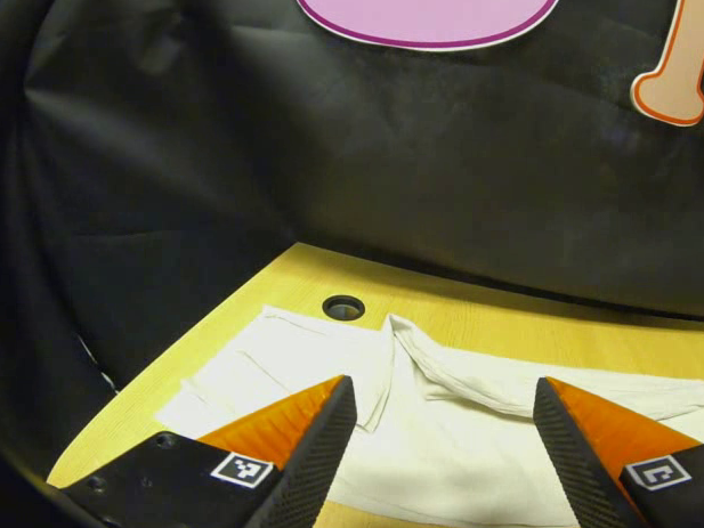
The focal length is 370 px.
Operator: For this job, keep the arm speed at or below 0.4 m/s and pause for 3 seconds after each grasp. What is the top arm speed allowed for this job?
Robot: The top arm speed allowed is 0.4 m/s.
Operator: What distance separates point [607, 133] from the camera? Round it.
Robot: ~11 inches
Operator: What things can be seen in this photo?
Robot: There is a white piece of fabric on a wooden surface with a round hole fitting, a black sheet behind it, and parts of colourful cutouts at the top.
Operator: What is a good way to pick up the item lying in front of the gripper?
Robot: Pinch a raised fold or an edge gently and lift slowly so it doesn't snag or bunch up.
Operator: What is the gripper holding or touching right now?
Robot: Nothing that can be seen
